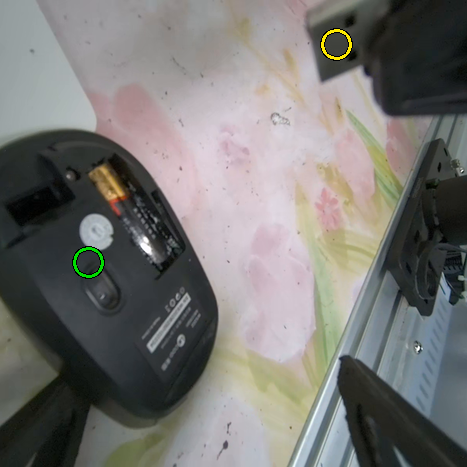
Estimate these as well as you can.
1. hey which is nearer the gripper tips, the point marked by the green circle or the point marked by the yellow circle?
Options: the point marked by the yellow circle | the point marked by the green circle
the point marked by the green circle
